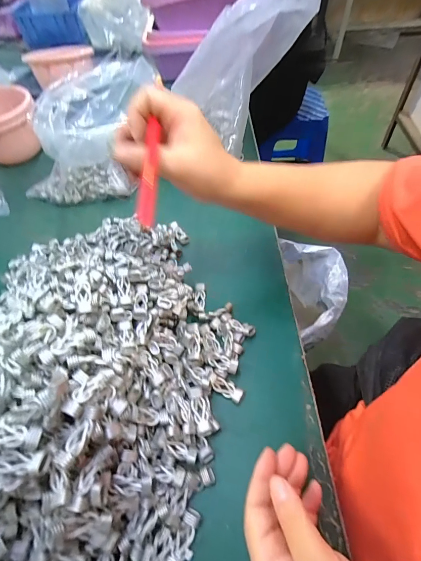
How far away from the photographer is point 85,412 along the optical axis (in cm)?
23.2

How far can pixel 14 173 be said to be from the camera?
631 millimetres

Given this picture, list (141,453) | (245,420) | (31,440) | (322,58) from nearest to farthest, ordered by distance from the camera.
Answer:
(31,440), (141,453), (245,420), (322,58)

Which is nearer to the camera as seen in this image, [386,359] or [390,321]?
[386,359]

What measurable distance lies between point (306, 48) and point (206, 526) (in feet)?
4.186

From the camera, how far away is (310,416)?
31.5 centimetres

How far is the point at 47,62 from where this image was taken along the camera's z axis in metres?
0.645

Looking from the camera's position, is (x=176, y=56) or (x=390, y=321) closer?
(x=176, y=56)

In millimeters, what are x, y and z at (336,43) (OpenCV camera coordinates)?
(861, -1614, 2035)

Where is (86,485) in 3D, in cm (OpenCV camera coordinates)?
(-9.2, 15.3, 22.6)

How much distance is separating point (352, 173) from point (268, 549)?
322 millimetres

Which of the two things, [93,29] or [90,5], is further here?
[93,29]

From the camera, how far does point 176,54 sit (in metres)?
0.716

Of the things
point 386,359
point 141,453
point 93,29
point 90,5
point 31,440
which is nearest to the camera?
point 31,440

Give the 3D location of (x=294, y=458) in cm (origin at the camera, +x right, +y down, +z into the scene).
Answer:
(7.0, 14.7, 24.6)

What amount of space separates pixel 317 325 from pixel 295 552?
36.2 cm

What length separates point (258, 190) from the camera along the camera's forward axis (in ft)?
0.939

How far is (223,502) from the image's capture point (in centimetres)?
28.3

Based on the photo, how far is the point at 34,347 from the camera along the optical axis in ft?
0.847

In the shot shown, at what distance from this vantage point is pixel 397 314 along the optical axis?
1109 mm

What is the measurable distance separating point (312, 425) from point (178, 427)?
13.8 cm

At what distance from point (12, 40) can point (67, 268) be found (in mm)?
1244

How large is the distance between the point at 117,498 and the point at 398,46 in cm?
273.6
